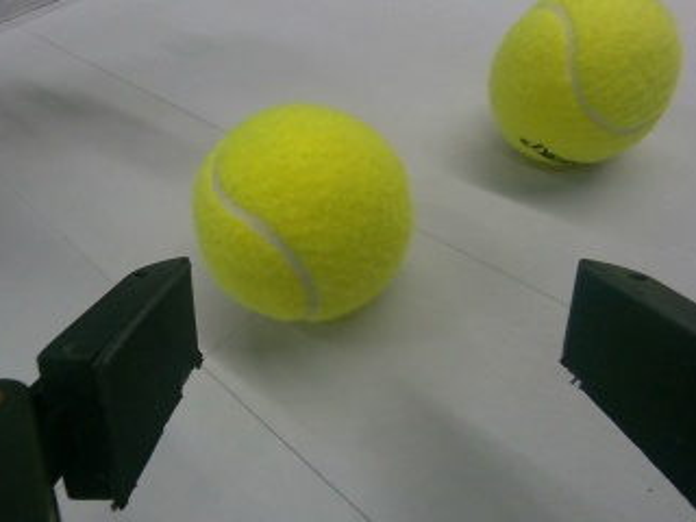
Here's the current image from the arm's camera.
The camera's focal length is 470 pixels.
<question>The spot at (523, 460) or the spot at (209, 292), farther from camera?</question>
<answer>the spot at (209, 292)</answer>
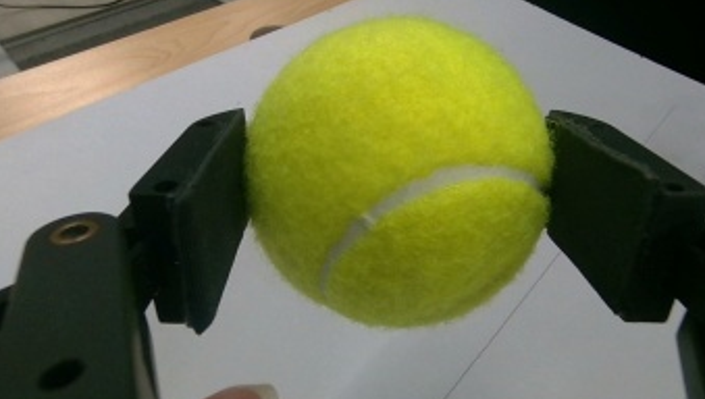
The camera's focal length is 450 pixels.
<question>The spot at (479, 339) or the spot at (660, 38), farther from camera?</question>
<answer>the spot at (660, 38)</answer>
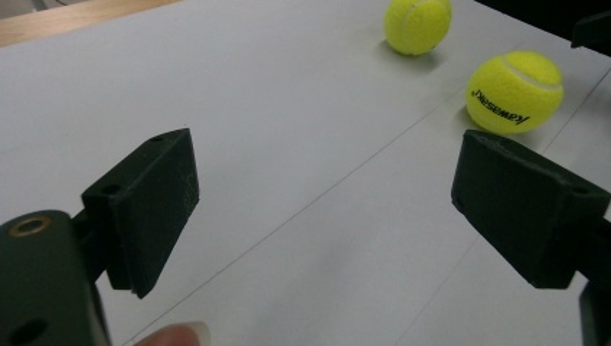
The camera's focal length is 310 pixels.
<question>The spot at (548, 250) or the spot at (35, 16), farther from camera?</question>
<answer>the spot at (35, 16)</answer>
